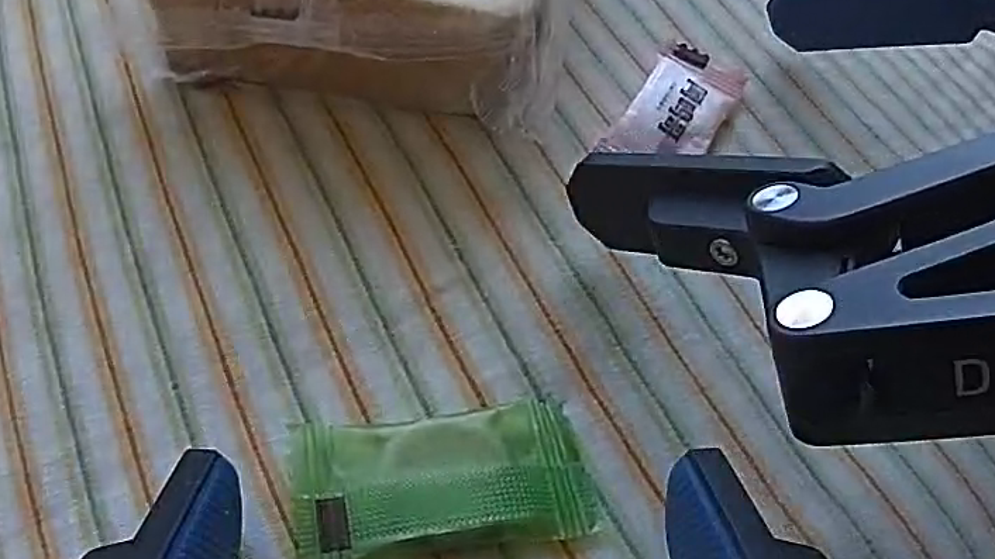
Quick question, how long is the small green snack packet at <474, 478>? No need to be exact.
about 5 centimeters
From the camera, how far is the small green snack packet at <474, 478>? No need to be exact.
about 13 centimeters
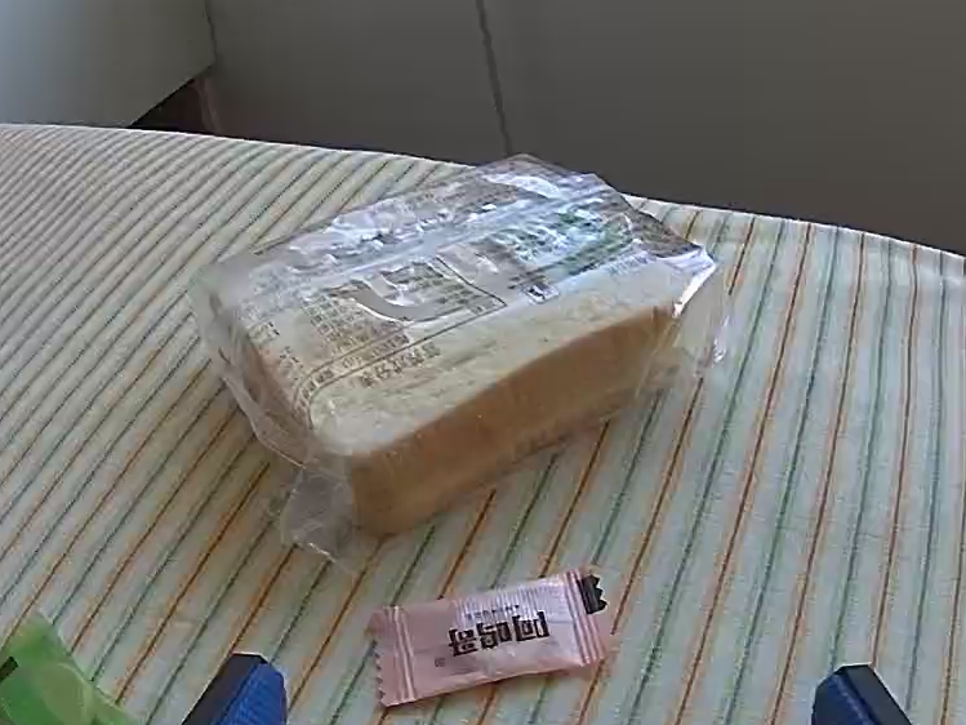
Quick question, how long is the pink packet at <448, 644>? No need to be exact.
about 5 centimeters
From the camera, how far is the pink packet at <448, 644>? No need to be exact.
about 16 centimeters
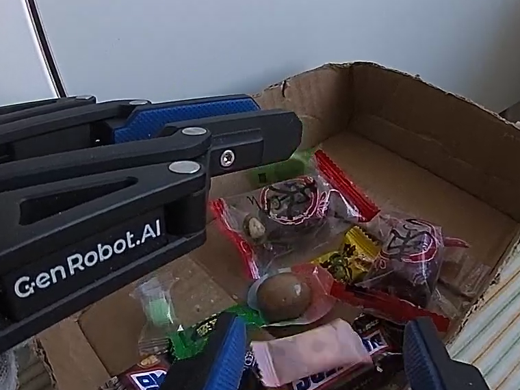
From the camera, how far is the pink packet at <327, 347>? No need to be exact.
about 18 centimeters
